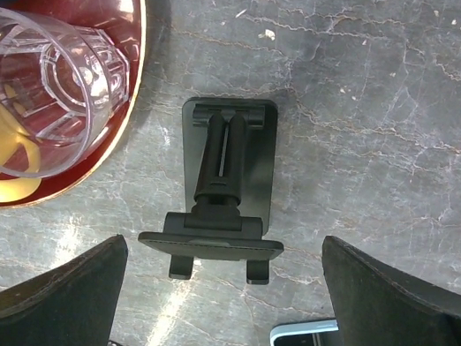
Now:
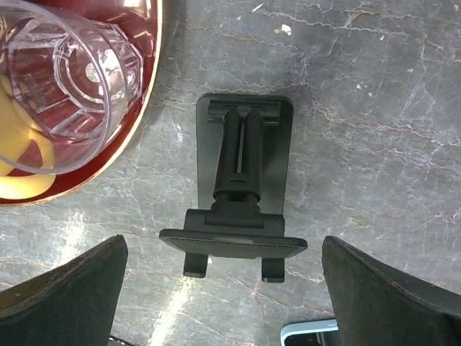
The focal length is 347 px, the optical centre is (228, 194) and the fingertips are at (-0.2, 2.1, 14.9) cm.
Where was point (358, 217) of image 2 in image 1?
[345, 219]
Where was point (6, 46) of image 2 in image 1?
out of view
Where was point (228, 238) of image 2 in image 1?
[205, 241]
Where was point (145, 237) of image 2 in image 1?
[134, 239]
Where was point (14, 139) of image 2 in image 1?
[1, 142]
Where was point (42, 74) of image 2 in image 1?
[30, 78]
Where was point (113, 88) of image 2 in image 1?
[101, 92]
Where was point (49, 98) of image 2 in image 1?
[37, 102]
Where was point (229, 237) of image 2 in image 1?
[207, 240]
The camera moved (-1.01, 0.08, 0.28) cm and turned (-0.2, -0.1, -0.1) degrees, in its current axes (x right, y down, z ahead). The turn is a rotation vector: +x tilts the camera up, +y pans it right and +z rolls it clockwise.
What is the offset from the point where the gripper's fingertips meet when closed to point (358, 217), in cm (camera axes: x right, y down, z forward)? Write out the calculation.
In image 1: (345, 219)
Lens distortion: small, but the shift is too small to rely on once the turn is undone
Depth by eye ≈ 28.9 cm
Right of the camera ≈ 11.0 cm
Down from the camera ≈ 2.0 cm
Offset = (right, down, depth) - fingertips = (11.0, 2.0, 28.9) - (-0.2, 2.1, 14.9) = (11.2, -0.1, 14.0) cm
Between the fingers? no
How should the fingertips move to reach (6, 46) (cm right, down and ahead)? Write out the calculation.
In image 1: out of view, so can't triangulate
Depth by eye ≈ 19.2 cm
Right of the camera ≈ -12.4 cm
Down from the camera ≈ -8.3 cm
Offset = (right, down, depth) - fingertips = (-12.4, -8.3, 19.2) - (-0.2, 2.1, 14.9) = (-12.2, -10.4, 4.3) cm
Between the fingers? no
